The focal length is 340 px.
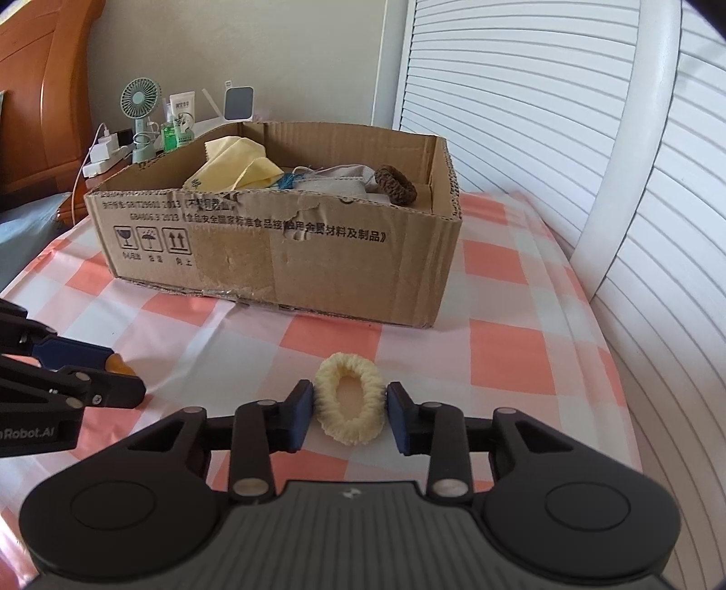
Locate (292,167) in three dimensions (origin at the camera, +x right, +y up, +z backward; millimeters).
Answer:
(-79, 179, -390)

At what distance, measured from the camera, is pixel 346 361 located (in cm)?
15.4

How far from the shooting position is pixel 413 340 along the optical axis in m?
0.204

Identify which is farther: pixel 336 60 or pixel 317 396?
pixel 336 60

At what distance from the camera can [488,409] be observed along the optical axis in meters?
0.168

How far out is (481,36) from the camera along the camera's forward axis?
0.423m

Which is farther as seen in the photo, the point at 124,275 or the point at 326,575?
the point at 124,275

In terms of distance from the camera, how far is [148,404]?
0.503 ft

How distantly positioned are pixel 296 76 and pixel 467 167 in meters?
0.566

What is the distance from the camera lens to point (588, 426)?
0.157 m

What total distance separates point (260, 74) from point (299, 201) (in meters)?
0.857

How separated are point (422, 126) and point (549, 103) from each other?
0.433 meters

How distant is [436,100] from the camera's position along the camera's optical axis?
0.634 meters

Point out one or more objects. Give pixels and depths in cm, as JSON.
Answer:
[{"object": "brown scrunchie", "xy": [396, 185], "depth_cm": 29.2}, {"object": "cardboard box", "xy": [291, 254], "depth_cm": 18.3}, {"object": "yellow cloth", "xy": [236, 166], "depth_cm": 26.8}, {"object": "checked tabletop", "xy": [499, 354], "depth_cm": 19.8}, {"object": "cream scrunchie", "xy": [348, 405], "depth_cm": 14.4}]

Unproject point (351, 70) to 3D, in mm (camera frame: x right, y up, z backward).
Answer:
(-13, 678, -778)

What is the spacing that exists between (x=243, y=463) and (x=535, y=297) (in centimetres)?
25.1

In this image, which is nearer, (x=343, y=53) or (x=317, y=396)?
(x=317, y=396)

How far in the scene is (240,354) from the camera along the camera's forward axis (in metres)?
0.186
